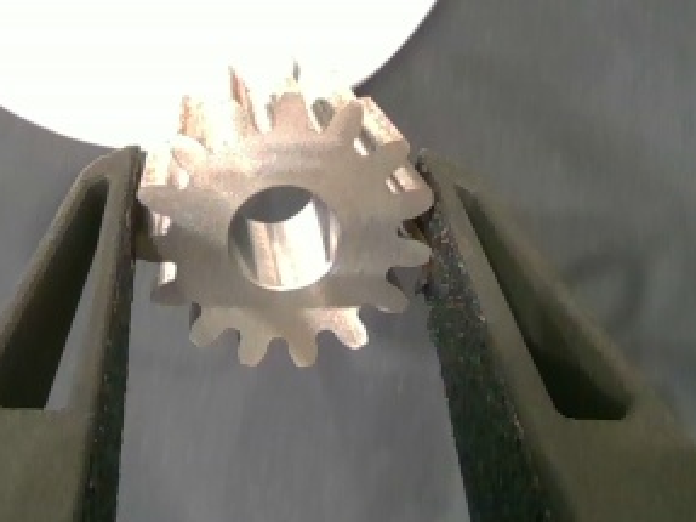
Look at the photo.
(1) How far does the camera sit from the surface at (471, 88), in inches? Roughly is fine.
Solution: around 7 in
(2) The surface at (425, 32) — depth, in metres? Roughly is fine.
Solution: around 0.18 m
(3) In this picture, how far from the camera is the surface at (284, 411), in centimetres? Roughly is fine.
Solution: around 21 cm
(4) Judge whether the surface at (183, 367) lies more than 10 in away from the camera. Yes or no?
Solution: no
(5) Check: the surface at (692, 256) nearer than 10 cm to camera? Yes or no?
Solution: no
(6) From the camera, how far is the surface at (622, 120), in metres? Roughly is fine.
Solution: around 0.20 m
